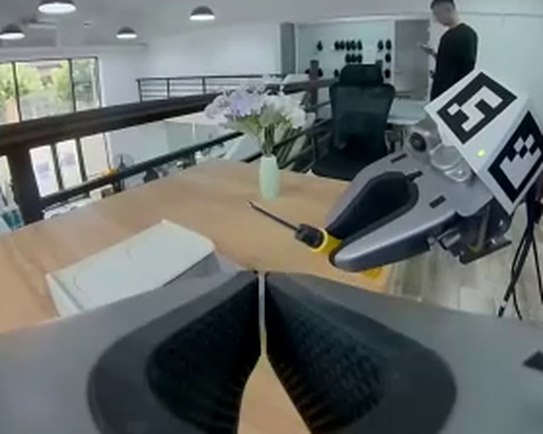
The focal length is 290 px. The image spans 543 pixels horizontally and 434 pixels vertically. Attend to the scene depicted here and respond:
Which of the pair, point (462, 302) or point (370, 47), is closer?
point (462, 302)

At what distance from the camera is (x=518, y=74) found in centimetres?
364.3

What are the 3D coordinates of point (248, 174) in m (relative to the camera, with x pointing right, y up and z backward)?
(-0.084, 0.151, -1.048)

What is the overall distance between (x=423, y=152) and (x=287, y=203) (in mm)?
609

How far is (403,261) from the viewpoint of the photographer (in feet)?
5.906

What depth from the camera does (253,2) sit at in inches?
191.12

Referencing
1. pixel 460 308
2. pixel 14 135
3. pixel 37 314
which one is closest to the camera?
pixel 37 314

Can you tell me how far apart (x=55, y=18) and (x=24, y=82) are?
1473 mm

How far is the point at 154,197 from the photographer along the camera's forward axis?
872 mm

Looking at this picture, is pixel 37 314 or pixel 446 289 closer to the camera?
pixel 37 314

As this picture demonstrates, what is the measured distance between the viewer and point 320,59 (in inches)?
203.62

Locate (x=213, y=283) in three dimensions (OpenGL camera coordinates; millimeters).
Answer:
(-20, -23, -105)

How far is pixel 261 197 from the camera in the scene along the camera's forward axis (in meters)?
0.870

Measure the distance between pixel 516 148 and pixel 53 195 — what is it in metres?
1.041

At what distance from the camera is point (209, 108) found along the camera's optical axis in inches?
28.99

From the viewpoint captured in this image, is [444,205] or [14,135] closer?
[444,205]

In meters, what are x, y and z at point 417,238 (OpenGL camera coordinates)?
(0.112, -0.020, -0.221)

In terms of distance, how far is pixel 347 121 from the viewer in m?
2.204

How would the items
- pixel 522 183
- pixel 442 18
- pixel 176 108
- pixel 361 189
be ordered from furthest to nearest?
pixel 442 18
pixel 176 108
pixel 361 189
pixel 522 183

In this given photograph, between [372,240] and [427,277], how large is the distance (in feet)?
5.567

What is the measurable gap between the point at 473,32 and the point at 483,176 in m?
2.477

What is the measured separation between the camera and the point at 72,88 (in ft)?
16.564

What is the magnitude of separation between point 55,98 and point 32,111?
21.93 inches
